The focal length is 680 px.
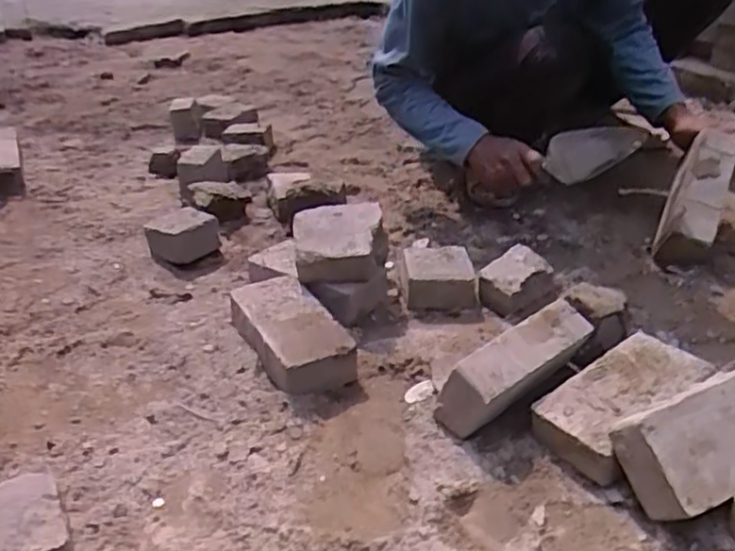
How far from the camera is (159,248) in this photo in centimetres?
117.0

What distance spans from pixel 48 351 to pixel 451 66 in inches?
32.27

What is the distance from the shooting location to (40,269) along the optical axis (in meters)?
1.141

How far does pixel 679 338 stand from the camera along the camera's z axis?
953 millimetres

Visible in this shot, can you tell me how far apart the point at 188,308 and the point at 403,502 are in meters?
0.473

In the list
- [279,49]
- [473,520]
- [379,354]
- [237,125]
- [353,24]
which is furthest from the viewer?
[353,24]

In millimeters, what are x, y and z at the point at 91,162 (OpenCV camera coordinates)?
(-644, -262, 1558)

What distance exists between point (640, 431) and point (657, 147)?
776 mm

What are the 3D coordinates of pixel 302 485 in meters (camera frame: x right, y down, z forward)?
(-0.073, 0.233, 0.755)

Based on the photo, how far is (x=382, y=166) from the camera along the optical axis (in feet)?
4.823

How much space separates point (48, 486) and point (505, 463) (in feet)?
1.601

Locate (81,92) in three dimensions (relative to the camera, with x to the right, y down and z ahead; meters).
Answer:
(-0.870, -0.556, 2.037)

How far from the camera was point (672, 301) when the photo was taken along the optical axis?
1013 mm

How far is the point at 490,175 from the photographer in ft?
3.718

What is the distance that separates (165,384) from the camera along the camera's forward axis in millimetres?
890

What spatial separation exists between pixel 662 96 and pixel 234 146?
2.701ft

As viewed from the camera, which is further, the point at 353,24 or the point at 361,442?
the point at 353,24

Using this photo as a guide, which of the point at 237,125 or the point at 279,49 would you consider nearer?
the point at 237,125

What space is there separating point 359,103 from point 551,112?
732 millimetres

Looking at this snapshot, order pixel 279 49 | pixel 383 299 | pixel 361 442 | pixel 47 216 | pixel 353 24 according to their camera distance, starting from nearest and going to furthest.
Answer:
pixel 361 442 < pixel 383 299 < pixel 47 216 < pixel 279 49 < pixel 353 24

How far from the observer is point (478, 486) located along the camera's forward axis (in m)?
0.759

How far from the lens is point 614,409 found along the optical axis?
2.542 feet

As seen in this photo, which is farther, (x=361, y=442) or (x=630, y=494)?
(x=361, y=442)
